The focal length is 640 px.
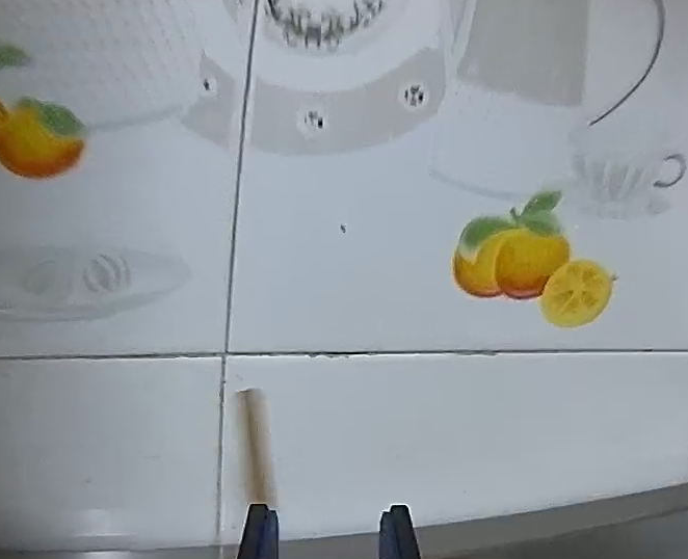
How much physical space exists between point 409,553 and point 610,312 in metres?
0.27

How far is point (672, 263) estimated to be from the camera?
1.088 ft

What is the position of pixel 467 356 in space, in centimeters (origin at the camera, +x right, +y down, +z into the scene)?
(6.1, 3.8, 31.2)

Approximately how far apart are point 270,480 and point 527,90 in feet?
0.73

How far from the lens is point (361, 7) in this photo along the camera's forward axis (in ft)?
0.78

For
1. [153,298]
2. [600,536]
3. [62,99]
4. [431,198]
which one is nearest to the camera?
[62,99]

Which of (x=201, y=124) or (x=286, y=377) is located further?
(x=286, y=377)

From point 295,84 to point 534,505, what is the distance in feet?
0.93

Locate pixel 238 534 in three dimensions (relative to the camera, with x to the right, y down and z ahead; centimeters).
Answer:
(-5.5, 13.1, 31.0)

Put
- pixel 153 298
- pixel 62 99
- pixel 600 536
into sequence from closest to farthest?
pixel 62 99, pixel 153 298, pixel 600 536

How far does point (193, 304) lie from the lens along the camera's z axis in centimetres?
26.1

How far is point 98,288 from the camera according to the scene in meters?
0.25

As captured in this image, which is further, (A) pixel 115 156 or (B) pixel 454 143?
(B) pixel 454 143

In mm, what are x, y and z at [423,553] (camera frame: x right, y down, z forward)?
(44, 148, 324)

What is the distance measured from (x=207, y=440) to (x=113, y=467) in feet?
0.15

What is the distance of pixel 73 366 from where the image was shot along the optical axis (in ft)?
0.83

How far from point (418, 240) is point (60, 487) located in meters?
0.20

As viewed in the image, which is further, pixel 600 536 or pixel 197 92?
pixel 600 536

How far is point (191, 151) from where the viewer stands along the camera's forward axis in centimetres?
24.0

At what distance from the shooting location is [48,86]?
0.21 m

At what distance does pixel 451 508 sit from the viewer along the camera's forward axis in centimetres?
34.7

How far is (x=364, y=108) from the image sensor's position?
0.831 feet
